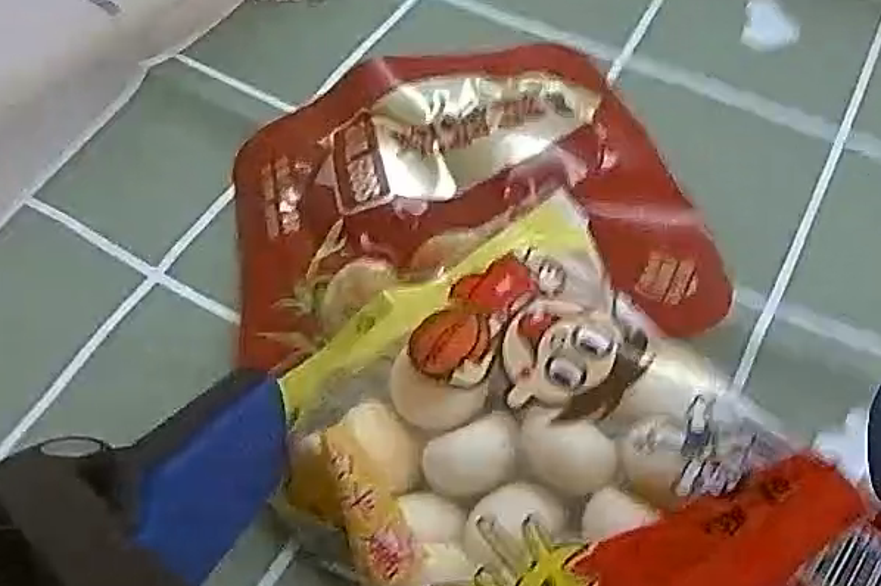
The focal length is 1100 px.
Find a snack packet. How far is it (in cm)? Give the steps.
Position in the image: (402, 162)
Opposite edges: (238, 219), (676, 185)
Apparent size = √((676 - 238)² + (219 - 185)²) = 439 px
True size ≈ 7.8 cm
Distance = focal length · true size / apparent size = 1100 · 7.8 / 439 = 19.5 cm
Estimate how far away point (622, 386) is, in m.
0.151
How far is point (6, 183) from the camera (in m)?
0.198
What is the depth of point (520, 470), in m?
0.142
